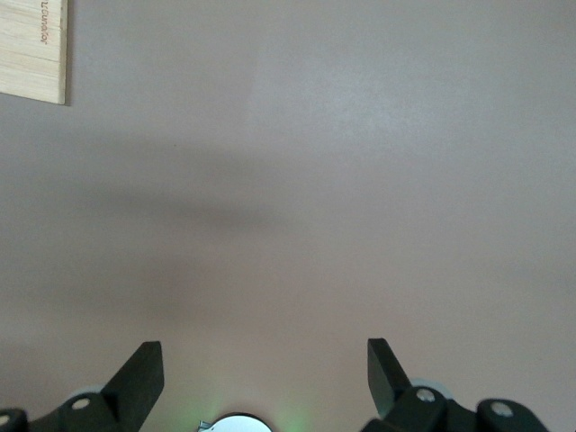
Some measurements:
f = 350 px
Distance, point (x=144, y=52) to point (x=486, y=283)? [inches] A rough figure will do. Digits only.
28
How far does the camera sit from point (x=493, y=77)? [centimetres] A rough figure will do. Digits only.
55
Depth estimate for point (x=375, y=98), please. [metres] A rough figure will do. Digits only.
0.56
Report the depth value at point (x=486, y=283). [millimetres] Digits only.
636
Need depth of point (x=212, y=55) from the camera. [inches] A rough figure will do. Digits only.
22
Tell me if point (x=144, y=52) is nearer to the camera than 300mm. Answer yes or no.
no
